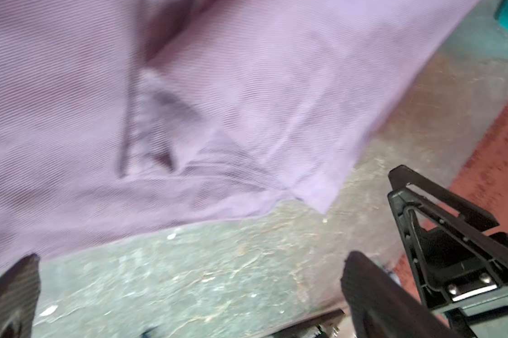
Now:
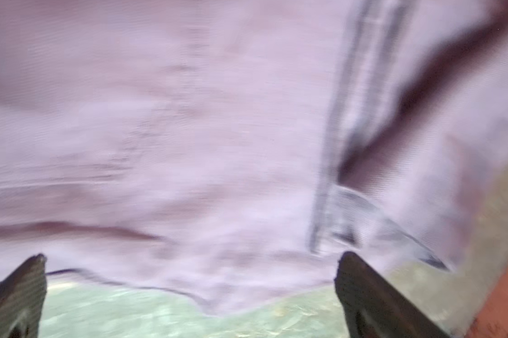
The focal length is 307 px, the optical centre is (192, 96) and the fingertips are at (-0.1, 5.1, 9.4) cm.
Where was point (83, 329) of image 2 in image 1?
[62, 272]
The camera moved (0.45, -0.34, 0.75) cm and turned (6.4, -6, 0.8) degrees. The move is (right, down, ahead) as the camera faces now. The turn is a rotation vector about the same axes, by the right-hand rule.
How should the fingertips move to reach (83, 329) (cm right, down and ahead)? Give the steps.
In image 1: (62, 272)
Lens distortion: small, but non-square pixels can throw off triangulation
Estimated depth ≈ 20.4 cm
Right of the camera ≈ -7.2 cm
Down from the camera ≈ 14.6 cm
From the fingertips = (right, down, depth) - fingertips = (-7.2, 14.6, 20.4) - (-0.1, 5.1, 9.4) = (-7.1, 9.5, 11.0) cm
Is that point where the fingertips would close? no
